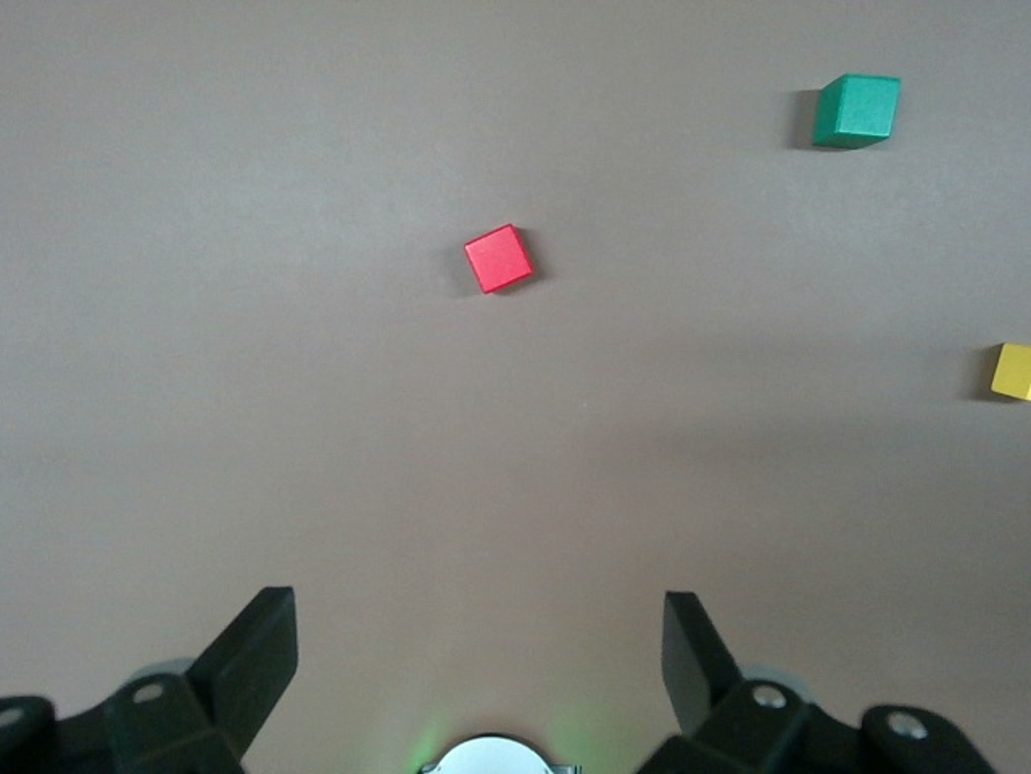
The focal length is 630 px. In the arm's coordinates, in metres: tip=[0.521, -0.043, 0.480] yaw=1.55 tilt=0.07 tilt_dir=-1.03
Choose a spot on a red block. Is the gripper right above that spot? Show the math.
Red block: pixel (500, 258)
Where the gripper would land: (540, 393)
Offset right in the picture: about -0.032 m
Offset up in the picture: about 0.131 m
Picture right, in the arm's axes = (cos(yaw), sin(yaw)) = (cos(1.55), sin(1.55)) = (0.021, 1.000)
Picture up, in the arm's axes = (-sin(yaw), cos(yaw)) = (-1.000, 0.021)
Move = offset right * picture right + offset up * picture up = -0.032 * (0.021, 1.000) + 0.131 * (-1.000, 0.021) = (-0.132, -0.029) m
New position = tip + move = (0.521, -0.043) + (-0.132, -0.029) = (0.389, -0.072) m
Length of the move = sqrt((-0.132)^2 + (-0.029)^2) = 0.135 m
Lined up (within 0.02 m)? 0.135 >= 0.02, so no
